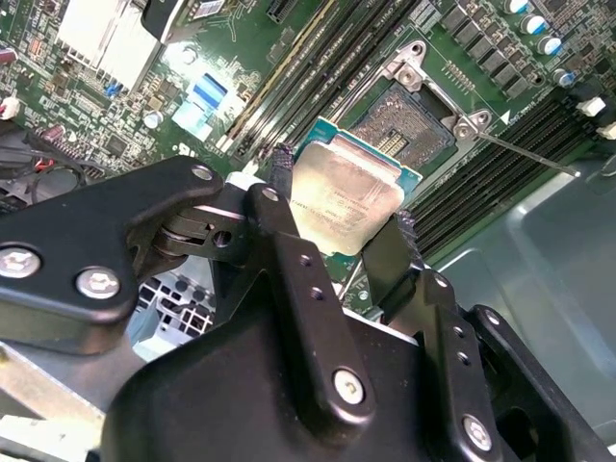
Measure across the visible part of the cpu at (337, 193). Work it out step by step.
True size ≈ 4.2 cm
Endpoints: (293, 167), (385, 221)
Size in pixels = √((385 − 293)² + (221 − 167)²) = 107 px
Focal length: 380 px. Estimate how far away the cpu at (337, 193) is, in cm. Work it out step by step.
Depth = focal length × true size ÷ size in pixels = 380 × 4.2 ÷ 107 = 14.9 cm
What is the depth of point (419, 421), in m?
0.072
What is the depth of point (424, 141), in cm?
22.6
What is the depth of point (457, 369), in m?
0.081
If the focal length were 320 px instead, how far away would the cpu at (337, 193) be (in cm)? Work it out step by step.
Depth = focal length × true size ÷ size in pixels = 320 × 4.2 ÷ 107 = 12.6 cm
